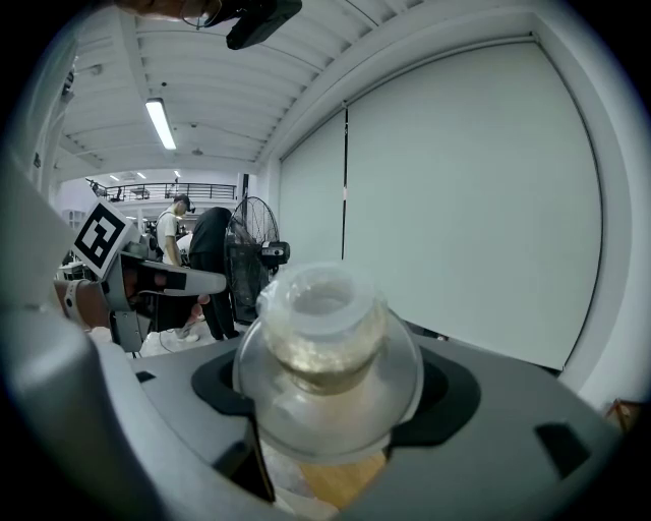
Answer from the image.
closest to cam between the spot at pixel 218,166 and the spot at pixel 339,173?
A) the spot at pixel 218,166
B) the spot at pixel 339,173
=> B) the spot at pixel 339,173
Report the depth value at the spot at pixel 380,201.
A) 106 centimeters
B) 407 centimeters
C) 166 centimeters
D) 260 centimeters
=> A) 106 centimeters
Please report the distance between the lens and the spot at pixel 199,322.
A) 170 centimeters
B) 372 centimeters
=> A) 170 centimeters
Please estimate how far the spot at pixel 218,166 lies from the spot at pixel 365,176.
A) 341 centimeters
B) 196 centimeters
C) 594 centimeters
=> A) 341 centimeters
